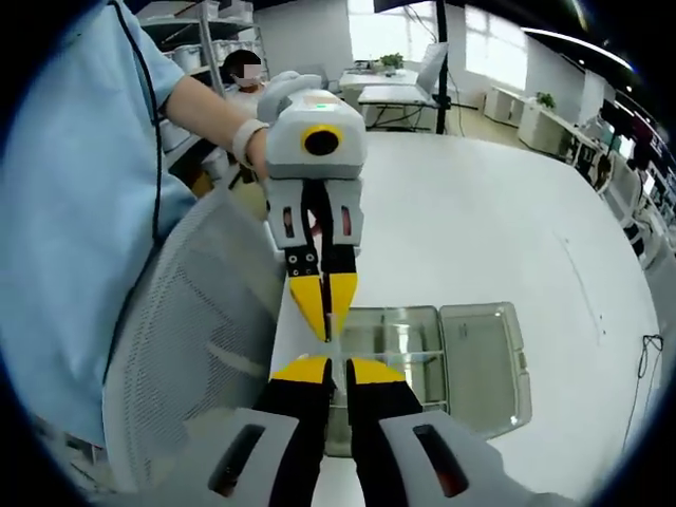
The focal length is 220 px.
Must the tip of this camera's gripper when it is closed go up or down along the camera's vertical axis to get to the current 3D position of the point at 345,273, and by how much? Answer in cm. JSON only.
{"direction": "up", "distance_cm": 5.1}

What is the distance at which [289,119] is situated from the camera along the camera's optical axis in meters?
0.12

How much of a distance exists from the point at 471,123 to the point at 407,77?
1.59 metres

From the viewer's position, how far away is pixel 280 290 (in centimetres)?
32.6

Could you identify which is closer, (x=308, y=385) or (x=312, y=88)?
(x=308, y=385)

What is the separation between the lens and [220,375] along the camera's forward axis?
23.1 cm

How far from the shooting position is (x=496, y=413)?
0.15 metres

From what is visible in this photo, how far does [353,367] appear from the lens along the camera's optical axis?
0.10m

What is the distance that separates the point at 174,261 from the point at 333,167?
19.8 cm

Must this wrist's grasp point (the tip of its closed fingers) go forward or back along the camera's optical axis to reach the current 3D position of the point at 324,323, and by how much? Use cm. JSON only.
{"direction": "forward", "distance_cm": 2.0}

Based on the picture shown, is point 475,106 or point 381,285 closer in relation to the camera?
point 381,285

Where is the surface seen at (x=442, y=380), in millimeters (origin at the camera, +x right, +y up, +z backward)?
(104, -124, -183)

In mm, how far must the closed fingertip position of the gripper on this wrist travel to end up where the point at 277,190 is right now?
130

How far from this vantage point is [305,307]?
0.14 meters

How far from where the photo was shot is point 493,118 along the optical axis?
9.355 ft

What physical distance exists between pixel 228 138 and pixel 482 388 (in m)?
0.42

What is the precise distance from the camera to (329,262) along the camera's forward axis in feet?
0.51

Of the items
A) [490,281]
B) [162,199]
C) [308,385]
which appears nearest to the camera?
[308,385]

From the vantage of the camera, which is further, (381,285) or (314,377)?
(381,285)

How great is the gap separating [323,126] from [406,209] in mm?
300

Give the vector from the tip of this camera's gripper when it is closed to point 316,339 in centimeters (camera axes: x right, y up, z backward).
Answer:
(-3.2, -3.9, -13.6)

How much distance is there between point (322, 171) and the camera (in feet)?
0.53

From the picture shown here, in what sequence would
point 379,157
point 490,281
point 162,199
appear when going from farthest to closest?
point 379,157
point 490,281
point 162,199

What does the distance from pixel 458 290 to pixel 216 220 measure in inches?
13.30

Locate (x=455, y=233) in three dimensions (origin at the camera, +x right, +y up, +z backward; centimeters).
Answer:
(19.9, 4.1, -34.2)

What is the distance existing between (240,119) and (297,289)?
0.23 m

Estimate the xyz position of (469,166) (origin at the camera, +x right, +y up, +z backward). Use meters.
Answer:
(0.343, 0.241, -0.479)
